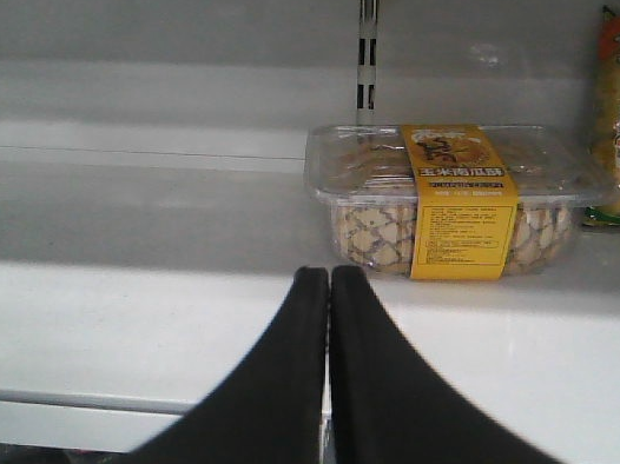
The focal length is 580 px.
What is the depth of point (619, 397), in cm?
36.2
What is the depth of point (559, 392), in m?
0.37
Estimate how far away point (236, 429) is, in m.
0.06
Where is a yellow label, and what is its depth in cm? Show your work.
Position in the image: (452, 199)
Opposite edges: (419, 204), (517, 198)
Size in the image = sqrt((517 - 419)^2 + (204 - 198)^2) = 98 px
True size ≈ 7.2 cm
Distance = focal length * true size / size in the image = 580 * 7.2 / 98 = 42.6 cm
